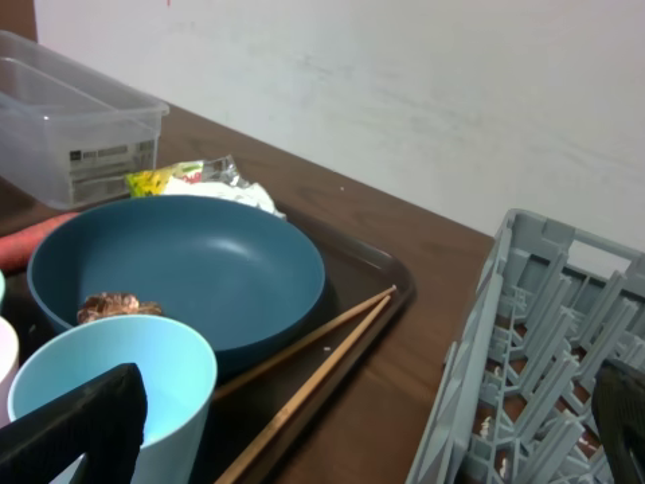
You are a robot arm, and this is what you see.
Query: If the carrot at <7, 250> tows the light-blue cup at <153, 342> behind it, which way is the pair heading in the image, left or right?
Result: left
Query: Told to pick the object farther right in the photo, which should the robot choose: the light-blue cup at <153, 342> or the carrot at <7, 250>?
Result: the light-blue cup
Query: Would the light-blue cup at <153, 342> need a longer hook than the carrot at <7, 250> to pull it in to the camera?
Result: no
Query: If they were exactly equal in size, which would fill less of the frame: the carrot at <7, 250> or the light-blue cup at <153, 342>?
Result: the carrot
